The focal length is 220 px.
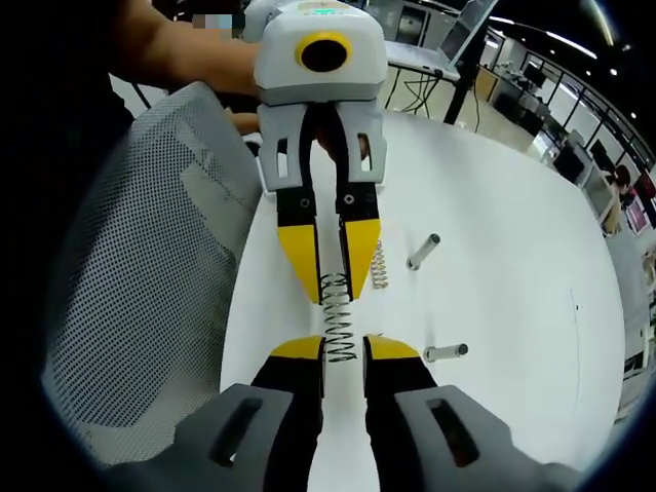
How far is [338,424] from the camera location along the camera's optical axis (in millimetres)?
148

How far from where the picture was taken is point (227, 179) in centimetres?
25.2

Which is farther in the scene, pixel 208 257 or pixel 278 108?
pixel 208 257

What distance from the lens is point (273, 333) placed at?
0.194 m

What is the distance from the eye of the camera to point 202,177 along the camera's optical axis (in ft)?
0.699

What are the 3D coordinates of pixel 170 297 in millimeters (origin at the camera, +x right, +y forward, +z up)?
(-157, 171, -51)

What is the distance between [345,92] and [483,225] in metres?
0.287

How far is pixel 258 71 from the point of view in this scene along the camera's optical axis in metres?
0.082

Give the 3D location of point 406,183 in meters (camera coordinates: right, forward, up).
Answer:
(0.117, 0.303, 0.094)

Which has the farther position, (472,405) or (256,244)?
(256,244)

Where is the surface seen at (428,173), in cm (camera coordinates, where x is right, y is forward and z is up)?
(16.7, 32.1, 12.2)

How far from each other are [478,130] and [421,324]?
3.096 meters

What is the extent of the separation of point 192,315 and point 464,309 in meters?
0.304

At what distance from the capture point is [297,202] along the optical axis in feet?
0.391

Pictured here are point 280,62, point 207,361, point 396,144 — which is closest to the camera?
point 280,62

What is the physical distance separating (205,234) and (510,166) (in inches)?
25.41

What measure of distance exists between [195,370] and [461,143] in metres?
0.629

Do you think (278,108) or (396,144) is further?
(396,144)

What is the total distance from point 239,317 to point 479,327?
26.6 cm

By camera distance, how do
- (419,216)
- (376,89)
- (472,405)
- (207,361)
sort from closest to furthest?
(472,405) → (376,89) → (207,361) → (419,216)

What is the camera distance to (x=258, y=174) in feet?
0.933

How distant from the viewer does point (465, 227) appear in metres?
0.266

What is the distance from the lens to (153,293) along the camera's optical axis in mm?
150
